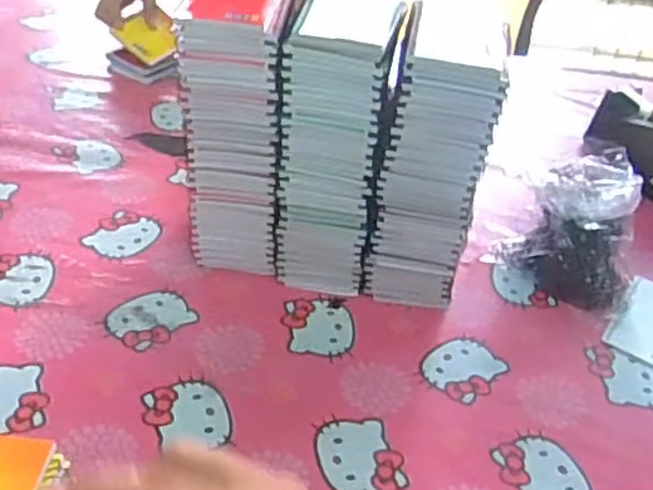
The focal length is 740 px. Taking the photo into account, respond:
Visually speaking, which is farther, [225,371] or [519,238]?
[519,238]

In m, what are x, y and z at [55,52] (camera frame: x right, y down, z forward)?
(-0.430, -0.307, 1.185)

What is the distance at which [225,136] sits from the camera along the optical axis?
714 mm

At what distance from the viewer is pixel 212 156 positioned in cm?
72.8

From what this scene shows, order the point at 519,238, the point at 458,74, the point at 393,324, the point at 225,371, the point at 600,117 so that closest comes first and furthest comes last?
the point at 458,74 → the point at 225,371 → the point at 393,324 → the point at 519,238 → the point at 600,117

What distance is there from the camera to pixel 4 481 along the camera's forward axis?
1.393 ft

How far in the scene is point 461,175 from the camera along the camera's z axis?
2.242 feet

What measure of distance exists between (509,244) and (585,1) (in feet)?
4.051

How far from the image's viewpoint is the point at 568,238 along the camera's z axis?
80.2 cm

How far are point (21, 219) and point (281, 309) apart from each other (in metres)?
0.330

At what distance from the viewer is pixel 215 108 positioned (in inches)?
27.42

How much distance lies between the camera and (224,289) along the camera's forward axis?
2.619ft

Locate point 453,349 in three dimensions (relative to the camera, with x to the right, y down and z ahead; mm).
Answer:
(132, 108, 758)

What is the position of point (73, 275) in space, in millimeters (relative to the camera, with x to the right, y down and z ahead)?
(-270, 33, 795)

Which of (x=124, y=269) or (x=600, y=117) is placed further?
(x=600, y=117)

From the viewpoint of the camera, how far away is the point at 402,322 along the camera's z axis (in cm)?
78.9

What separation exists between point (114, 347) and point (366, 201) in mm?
283

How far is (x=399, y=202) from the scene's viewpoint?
71.2 centimetres

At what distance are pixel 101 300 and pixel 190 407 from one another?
0.559 ft

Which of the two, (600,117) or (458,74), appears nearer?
(458,74)

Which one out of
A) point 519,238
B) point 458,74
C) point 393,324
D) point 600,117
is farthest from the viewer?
point 600,117

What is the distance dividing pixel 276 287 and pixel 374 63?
28.0cm

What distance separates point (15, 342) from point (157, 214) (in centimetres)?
23.6
